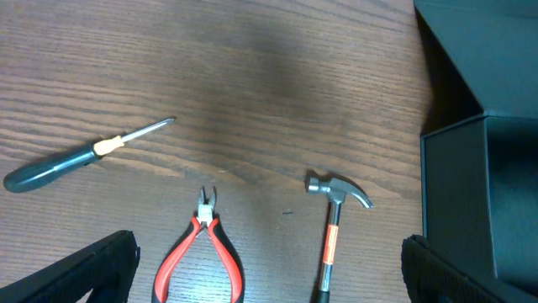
For a robot that picked up the dark-handled screwdriver at pixel column 29, row 178, which way would it carry it to reach the pliers at pixel column 204, row 220, left or right in the frame? right
For a robot that picked up the pliers at pixel column 204, row 220, which way would it carry it to reach the hammer at pixel column 337, row 188, left or right in the frame? right
